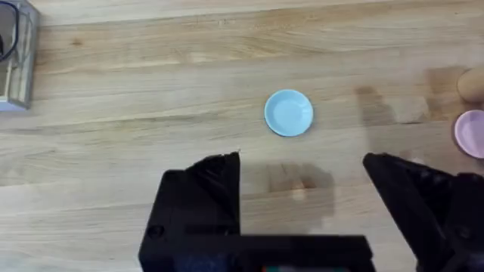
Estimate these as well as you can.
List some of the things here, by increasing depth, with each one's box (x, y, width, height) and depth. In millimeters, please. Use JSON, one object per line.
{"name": "pink plate", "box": [454, 110, 30, 49], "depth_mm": 452}
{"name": "clear plastic box", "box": [0, 0, 39, 111], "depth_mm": 457}
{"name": "light blue plate", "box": [265, 89, 48, 48], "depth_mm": 458}

